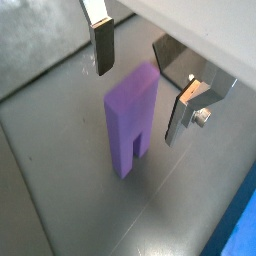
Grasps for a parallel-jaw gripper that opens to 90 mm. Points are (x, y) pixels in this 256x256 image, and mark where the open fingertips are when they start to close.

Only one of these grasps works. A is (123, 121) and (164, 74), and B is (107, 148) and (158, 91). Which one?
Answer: B

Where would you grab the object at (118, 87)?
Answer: [[97, 137], [164, 98]]

